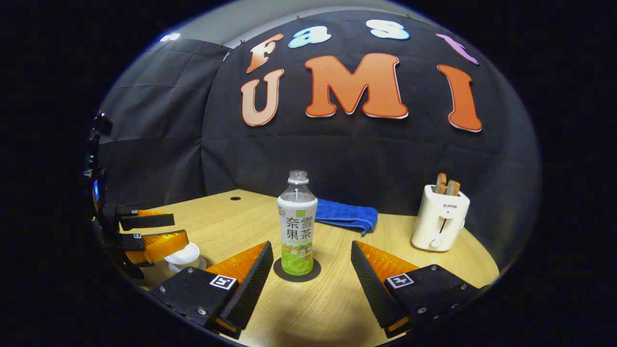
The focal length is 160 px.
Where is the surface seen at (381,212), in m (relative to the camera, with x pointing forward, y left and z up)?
(0.492, -0.254, -0.140)

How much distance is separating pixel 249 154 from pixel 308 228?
0.59m

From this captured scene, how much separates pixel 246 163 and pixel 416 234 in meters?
0.74

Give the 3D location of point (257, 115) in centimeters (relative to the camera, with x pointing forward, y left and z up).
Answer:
(63.3, 23.7, 32.0)

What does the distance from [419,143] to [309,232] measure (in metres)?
0.42

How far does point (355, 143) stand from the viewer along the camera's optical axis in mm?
475

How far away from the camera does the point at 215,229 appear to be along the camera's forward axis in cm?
37.7

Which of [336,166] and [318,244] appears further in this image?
[336,166]

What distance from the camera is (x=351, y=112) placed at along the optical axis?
445 mm

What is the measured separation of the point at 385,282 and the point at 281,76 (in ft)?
2.49

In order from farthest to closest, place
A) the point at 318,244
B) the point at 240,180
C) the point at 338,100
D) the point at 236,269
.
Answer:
the point at 240,180, the point at 338,100, the point at 318,244, the point at 236,269

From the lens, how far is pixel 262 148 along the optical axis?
64.9 centimetres

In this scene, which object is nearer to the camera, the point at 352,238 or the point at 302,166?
the point at 352,238

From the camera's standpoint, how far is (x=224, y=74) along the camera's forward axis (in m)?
0.72

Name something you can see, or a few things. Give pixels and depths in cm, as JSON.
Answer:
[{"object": "coaster", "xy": [313, 273], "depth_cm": 24.0}]

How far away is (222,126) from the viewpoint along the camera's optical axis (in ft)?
2.46

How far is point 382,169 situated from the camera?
455 mm

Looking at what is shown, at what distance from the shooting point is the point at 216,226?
1.295 feet
